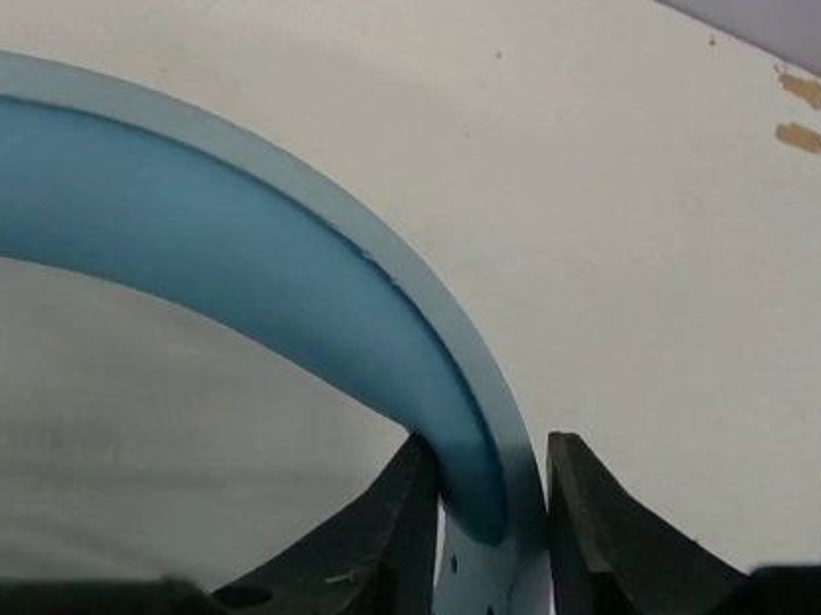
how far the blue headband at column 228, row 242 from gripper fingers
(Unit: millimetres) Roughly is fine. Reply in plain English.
From the fingertips, the distance to the blue headband at column 228, row 242 comes to 61 mm.
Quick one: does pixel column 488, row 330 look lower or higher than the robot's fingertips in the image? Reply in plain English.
Pixel column 488, row 330 is higher in the image.
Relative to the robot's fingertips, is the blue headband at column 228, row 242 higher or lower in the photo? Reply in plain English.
In the photo, the blue headband at column 228, row 242 appears higher than the robot's fingertips.
